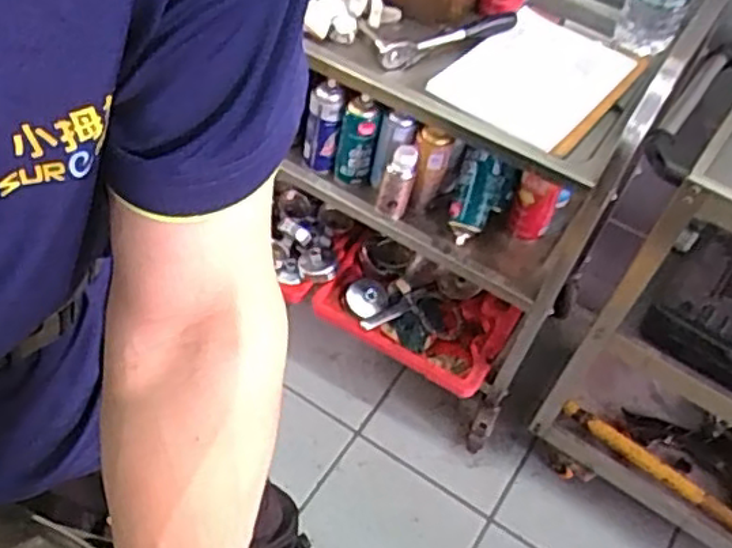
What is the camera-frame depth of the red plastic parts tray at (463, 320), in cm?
154.8
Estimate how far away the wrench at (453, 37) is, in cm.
123.3
